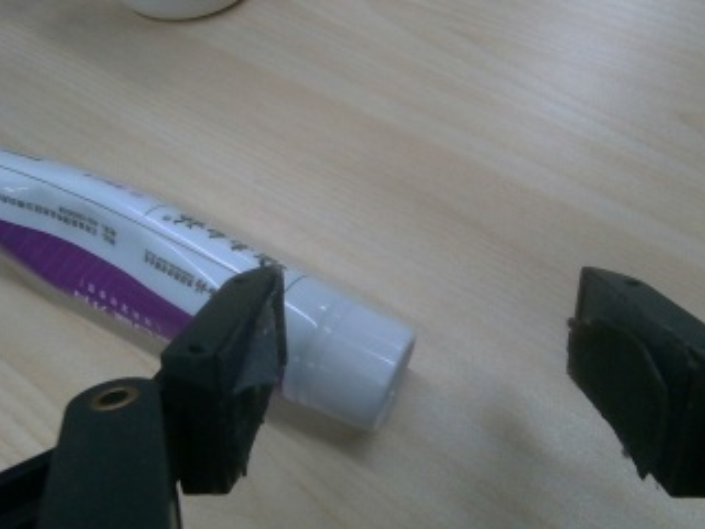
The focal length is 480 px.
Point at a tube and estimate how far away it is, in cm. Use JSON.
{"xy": [124, 252], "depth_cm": 12.4}
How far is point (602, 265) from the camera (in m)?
0.151
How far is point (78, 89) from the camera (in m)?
0.194
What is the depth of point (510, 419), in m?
0.129
